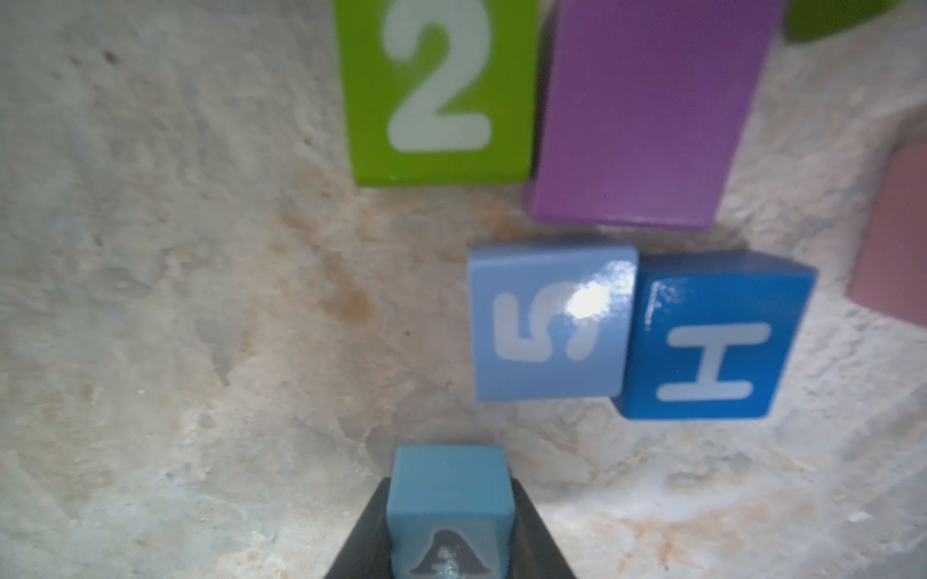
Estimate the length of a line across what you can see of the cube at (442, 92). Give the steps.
Real size ≈ 2.8 cm
Edges: (344, 92), (534, 92)
Size in the image = 534 - 344 = 190 px
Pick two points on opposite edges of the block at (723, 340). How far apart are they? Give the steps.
Real size ≈ 2.8 cm
Edges: (632, 323), (787, 353)
Size in the image = √((787 - 632)² + (353 - 323)²) = 158 px
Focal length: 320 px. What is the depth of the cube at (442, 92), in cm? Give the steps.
Distance = focal length × real size / size in the image = 320 × 2.8 / 190 = 4.7 cm
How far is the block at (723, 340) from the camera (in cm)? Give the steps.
Distance = focal length × real size / size in the image = 320 × 2.8 / 158 = 5.7 cm
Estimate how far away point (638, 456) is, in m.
0.088
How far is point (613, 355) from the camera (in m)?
0.061
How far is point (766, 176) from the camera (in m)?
0.063
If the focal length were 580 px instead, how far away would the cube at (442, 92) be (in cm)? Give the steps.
Distance = focal length × real size / size in the image = 580 × 2.8 / 190 = 8.5 cm
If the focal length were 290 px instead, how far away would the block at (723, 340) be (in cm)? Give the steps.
Distance = focal length × real size / size in the image = 290 × 2.8 / 158 = 5.1 cm
